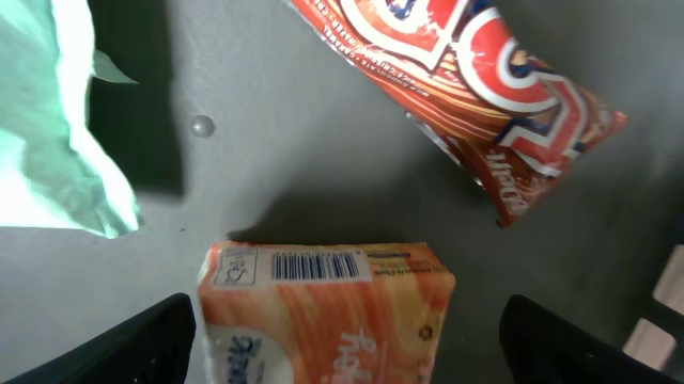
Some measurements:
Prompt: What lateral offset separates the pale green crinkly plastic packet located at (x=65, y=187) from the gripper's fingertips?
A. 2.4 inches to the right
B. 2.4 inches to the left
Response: B

